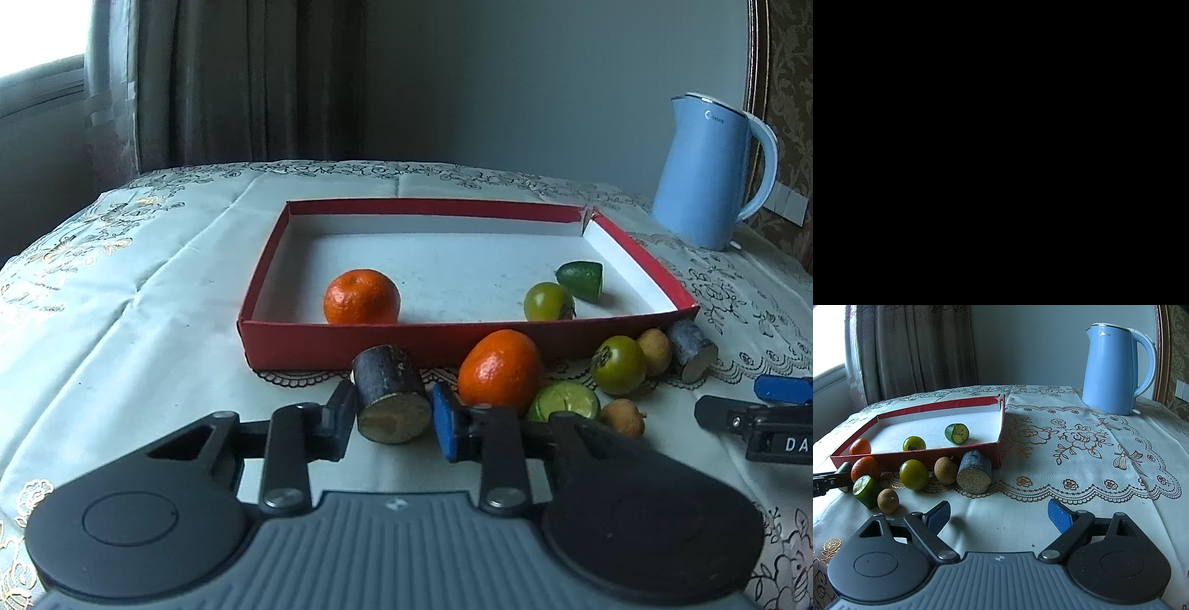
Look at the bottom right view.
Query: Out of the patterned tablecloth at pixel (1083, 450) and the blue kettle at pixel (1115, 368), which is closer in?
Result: The patterned tablecloth is nearer.
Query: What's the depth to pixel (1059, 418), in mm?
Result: 330 millimeters from the camera.
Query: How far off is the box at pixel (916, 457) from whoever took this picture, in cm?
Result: 19.6 centimeters or so.
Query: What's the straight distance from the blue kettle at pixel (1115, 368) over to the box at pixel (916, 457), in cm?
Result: That's roughly 43.9 centimeters.
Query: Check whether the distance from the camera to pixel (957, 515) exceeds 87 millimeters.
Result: Yes.
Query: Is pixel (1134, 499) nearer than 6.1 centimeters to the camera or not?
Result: No.
